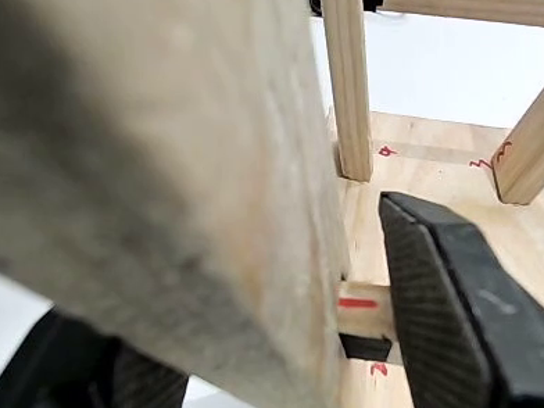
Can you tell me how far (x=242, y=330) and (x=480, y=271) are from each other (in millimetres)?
36

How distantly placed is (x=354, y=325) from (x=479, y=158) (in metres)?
0.206

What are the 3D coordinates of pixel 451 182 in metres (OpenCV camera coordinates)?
(0.103, -0.012, 0.235)

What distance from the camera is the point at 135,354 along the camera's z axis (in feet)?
0.207

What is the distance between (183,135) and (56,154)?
11mm

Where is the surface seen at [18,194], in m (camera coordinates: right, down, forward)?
(-0.023, -0.001, 0.040)

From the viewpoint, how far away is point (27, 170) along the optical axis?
38 mm

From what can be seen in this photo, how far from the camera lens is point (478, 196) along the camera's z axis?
0.232 metres

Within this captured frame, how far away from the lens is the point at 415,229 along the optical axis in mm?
72

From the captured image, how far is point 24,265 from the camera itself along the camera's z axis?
0.150 ft

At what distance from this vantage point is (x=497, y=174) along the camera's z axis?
23.9 centimetres

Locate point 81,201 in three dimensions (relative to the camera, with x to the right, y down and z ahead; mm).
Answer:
(-18, 0, 41)

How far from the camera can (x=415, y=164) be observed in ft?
0.801

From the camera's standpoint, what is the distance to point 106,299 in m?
0.051

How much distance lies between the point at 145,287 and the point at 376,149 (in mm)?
227

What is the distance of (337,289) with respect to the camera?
0.304ft
